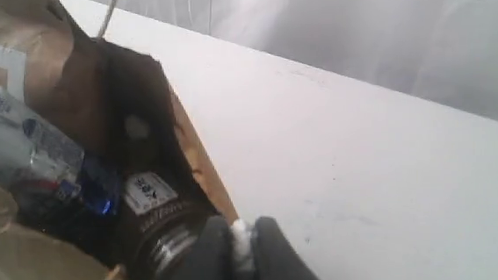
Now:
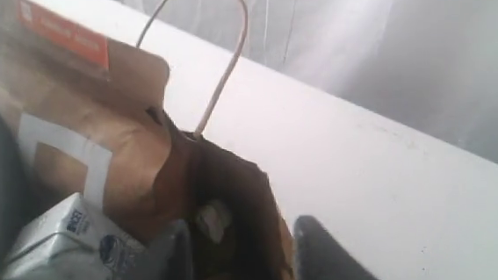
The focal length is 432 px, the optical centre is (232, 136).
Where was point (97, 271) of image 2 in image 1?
[21, 142]
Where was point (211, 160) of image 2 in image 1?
[116, 62]
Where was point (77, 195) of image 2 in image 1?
[0, 87]
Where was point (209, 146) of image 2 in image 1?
[111, 47]
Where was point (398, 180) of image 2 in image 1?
[311, 113]
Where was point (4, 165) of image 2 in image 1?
out of view
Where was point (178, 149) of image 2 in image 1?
[83, 48]
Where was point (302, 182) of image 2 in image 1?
[228, 123]
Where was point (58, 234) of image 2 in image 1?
out of view
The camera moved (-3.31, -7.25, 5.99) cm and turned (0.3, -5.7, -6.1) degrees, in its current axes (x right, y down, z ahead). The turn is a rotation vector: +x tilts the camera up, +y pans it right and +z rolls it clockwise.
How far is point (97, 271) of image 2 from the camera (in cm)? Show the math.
Match in image 1: (21, 142)
Lens distortion: small
Without the rotation = (21, 142) rotated by (-0.3, 5.7, 6.1) degrees = (72, 125)
Parallax in y = 125 - 271 = -146 px
Pixels from centre = 125 - 136 = -11 px
Depth = (focal length * move down - pixels from centre * move ahead) / parallax = (432 * (-7.25) - (-11) * 5.99) / (-146) = (-3132 - (-65.89)) / (-146) = -3066.11 / (-146) = 21.0 cm
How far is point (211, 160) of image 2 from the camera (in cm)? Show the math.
Match in image 1: (116, 62)
Lens distortion: small
Without the rotation = (116, 62) rotated by (-0.3, 5.7, 6.1) degrees = (169, 56)
Parallax in y = 56 - 160 = -104 px
Pixels from centre = 56 - 136 = -80 px
Depth = (focal length * move down - pixels from centre * move ahead) / parallax = (432 * (-7.25) - (-80) * 5.99) / (-104) = (-3132 - (-479.2)) / (-104) = -2652.8 / (-104) = 25.5 cm
